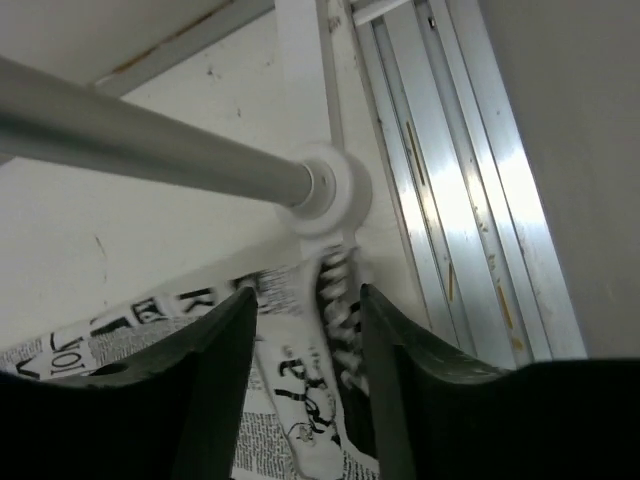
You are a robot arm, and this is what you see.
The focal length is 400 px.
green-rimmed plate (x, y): Green-rimmed plate not visible
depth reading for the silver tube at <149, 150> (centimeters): 12
